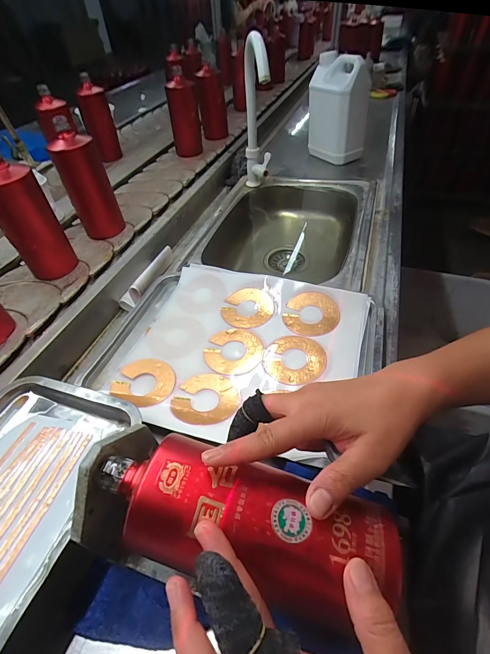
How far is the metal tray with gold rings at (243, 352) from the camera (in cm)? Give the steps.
Edge pixels: (121, 326), (359, 373)
Actual span ≈ 34.3 cm
Span in the image = √((359 - 121)² + (373 - 326)²) = 243 px
Focal length ≈ 330 px
Depth = focal length · actual span / span in the image = 330 · 34.3 / 243 = 46.6 cm
